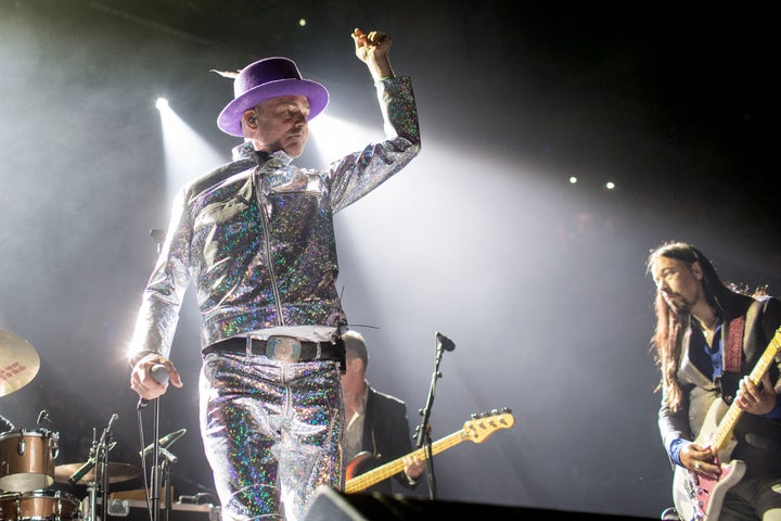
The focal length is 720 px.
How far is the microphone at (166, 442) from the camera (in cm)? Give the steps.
Edge pixels: (140, 454), (187, 430)
True size across the line of sight ≈ 40.3 cm
Apparent size = √((187 - 140)² + (454 - 430)²) = 53 px
Depth = focal length · true size / apparent size = 720 · 40.3 / 53 = 547.5 cm
